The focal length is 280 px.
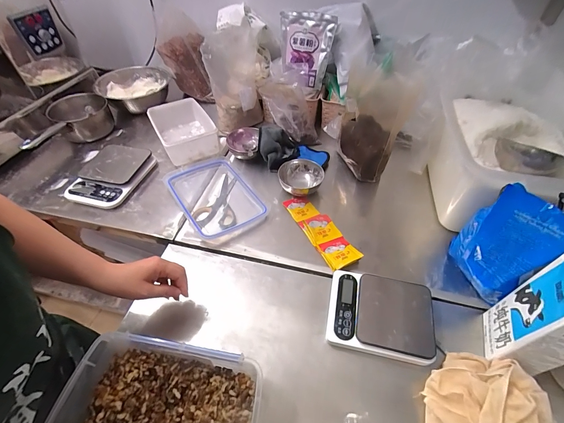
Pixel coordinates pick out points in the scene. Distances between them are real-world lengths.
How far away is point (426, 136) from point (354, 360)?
1.788 feet

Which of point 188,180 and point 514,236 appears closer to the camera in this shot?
point 514,236

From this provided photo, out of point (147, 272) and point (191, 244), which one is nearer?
point (147, 272)

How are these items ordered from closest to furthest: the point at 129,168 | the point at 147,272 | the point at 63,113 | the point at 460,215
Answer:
the point at 147,272, the point at 460,215, the point at 129,168, the point at 63,113

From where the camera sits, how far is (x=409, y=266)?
1.887 ft

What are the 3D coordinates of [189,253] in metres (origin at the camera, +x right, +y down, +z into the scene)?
(-0.200, 0.090, 0.611)

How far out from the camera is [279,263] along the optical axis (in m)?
0.582

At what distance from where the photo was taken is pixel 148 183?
73.7 cm

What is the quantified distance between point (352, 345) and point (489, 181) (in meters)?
0.370

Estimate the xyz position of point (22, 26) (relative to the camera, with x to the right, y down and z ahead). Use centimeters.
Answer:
(-67.6, -48.0, 73.7)

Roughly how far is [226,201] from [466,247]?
1.689 feet

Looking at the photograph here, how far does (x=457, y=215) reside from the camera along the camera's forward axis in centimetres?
59.4

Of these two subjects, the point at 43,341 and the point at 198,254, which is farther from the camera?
the point at 198,254

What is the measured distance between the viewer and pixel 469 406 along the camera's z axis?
0.378 meters

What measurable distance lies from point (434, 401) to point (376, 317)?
0.133m

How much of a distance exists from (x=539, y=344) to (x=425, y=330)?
0.452 feet

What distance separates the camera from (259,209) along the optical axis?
2.206ft

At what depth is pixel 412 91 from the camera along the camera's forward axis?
66.1 centimetres

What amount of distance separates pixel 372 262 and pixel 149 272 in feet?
1.357

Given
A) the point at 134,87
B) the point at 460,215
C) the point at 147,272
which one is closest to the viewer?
the point at 147,272

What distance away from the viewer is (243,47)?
82.7 centimetres

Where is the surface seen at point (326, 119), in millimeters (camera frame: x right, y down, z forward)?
(141, -288, 889)

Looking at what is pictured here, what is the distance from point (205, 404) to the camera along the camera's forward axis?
0.399 meters
